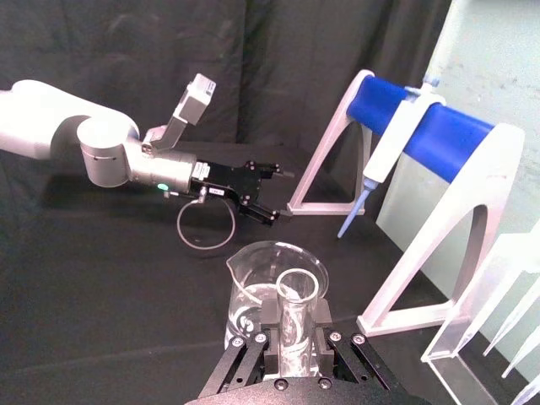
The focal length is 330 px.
[request] How much distance separates the camera from point <140, 180>?
[reply] around 45.6 centimetres
[request] Which one is farther, camera-wise: point <357, 19> or point <20, 380>?
[reply] point <357, 19>
[request] Does point <290, 160> appear deeper in the image than point <512, 148>?
[reply] yes
